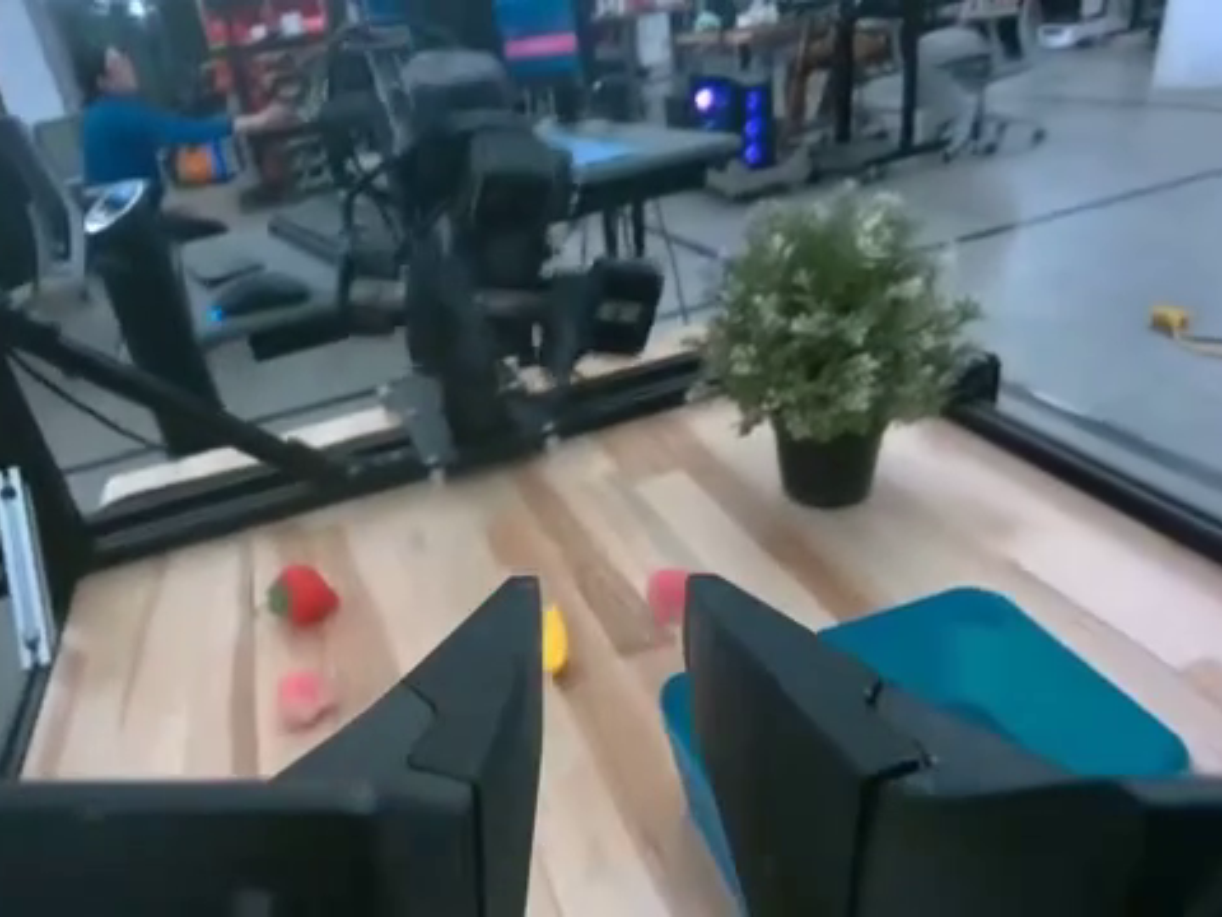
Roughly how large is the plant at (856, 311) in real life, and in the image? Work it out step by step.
Real span ≈ 14.7 cm
Edges: (706, 351), (940, 290)
Span in pixels = √((940 - 706)² + (351 - 290)²) = 242 px
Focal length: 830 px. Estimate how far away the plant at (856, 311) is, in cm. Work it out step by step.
Depth = focal length · real span / span in pixels = 830 · 14.7 / 242 = 50.4 cm
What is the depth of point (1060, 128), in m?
5.065
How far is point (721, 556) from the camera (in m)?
0.585
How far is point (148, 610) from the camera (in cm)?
63.1
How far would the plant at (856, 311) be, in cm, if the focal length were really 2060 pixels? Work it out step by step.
Depth = focal length · real span / span in pixels = 2060 · 14.7 / 242 = 125.1 cm
